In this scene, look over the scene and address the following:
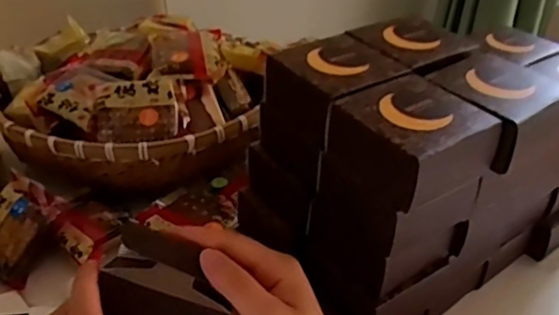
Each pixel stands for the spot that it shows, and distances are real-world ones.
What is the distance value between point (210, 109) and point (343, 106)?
0.271m

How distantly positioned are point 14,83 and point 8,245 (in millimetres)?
231

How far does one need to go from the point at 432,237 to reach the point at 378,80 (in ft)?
0.468

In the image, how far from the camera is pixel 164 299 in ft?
1.158

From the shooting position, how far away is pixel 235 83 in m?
0.673

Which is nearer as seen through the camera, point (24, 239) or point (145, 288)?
point (145, 288)

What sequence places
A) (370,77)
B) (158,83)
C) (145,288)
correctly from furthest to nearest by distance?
(158,83)
(370,77)
(145,288)

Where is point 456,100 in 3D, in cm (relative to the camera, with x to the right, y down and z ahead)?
(12.8, -4.1, 41.0)

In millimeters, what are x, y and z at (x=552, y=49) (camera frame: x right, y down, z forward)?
(285, -112, 592)

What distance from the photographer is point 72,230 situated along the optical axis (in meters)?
0.568

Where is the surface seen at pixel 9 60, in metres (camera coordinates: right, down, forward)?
(-0.325, -0.116, 0.685)

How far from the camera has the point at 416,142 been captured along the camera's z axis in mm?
367

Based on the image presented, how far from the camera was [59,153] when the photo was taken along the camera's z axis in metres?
0.586

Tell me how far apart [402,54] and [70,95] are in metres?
0.357

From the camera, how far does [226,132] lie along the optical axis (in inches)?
24.15

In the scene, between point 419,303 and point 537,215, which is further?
point 537,215

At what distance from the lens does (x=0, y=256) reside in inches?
21.43

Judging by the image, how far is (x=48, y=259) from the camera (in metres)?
0.558

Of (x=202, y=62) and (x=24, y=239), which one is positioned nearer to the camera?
(x=24, y=239)

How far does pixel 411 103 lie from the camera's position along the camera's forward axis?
404 mm

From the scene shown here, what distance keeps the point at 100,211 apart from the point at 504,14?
1128 millimetres

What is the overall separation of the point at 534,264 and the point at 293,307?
351mm

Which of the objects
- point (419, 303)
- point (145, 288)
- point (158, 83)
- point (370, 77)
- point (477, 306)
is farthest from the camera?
point (158, 83)
